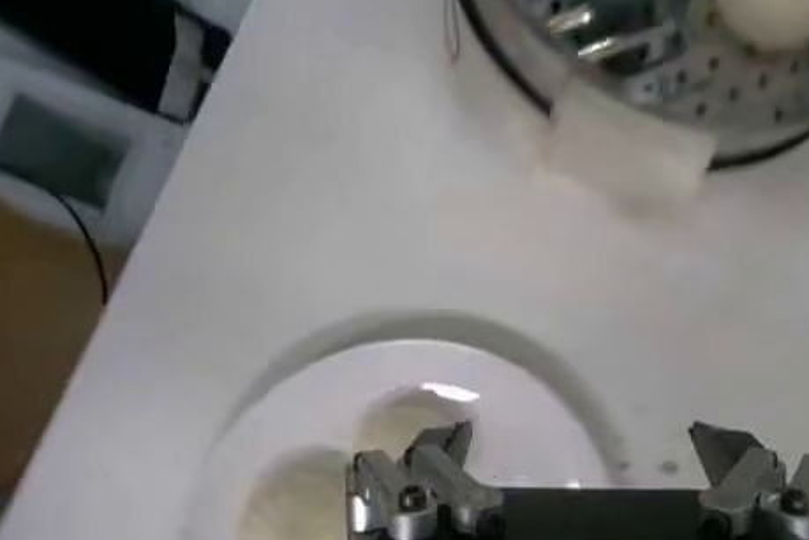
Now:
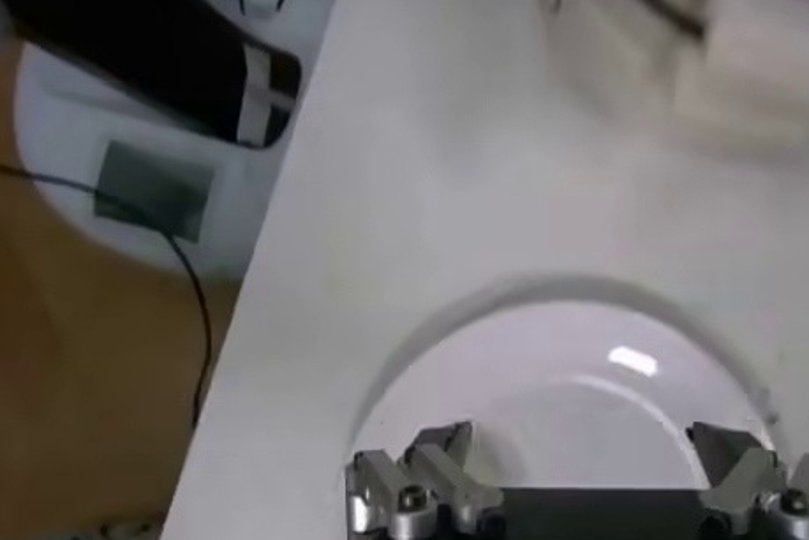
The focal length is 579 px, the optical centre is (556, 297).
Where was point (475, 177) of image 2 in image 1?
[366, 206]
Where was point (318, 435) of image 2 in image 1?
[176, 441]
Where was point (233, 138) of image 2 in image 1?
[155, 109]
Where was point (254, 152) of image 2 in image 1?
[175, 126]
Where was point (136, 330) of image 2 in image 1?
[29, 290]
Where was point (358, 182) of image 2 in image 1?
[248, 197]
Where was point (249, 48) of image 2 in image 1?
[180, 19]
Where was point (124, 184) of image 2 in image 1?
[28, 140]
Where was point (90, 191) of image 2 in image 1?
out of view
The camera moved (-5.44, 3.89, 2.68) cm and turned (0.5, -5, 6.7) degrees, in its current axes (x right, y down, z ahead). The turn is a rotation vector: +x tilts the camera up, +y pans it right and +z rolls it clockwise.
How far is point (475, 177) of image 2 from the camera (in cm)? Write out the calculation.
In image 1: (366, 206)
Lens distortion: small
With the camera's turn undone = (366, 206) rotated by (-0.5, 5, -6.7) degrees = (412, 233)
Shift in x = 412 − 475 = -63 px
Pixels from centre = 412 − 556 = -144 px
Depth = (focal length × move right − pixels from centre × move ahead) / shift = (579 × (-5.44) − (-144) × 2.68) / (-63) = (-3149.76 − (-385.92)) / (-63) = -2763.84 / (-63) = 43.9 cm
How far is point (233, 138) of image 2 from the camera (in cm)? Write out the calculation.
In image 1: (155, 109)
Lens distortion: small
With the camera's turn undone = (155, 109) rotated by (-0.5, 5, -6.7) degrees = (209, 167)
Shift in y = 167 − 138 = 29 px
Pixels from centre = 167 − 297 = -130 px
Depth = (focal length × move down − pixels from centre × move ahead) / shift = (579 × 3.89 − (-130) × 2.68) / 29 = (2252.31 − (-348.4)) / 29 = 2600.71 / 29 = 89.7 cm
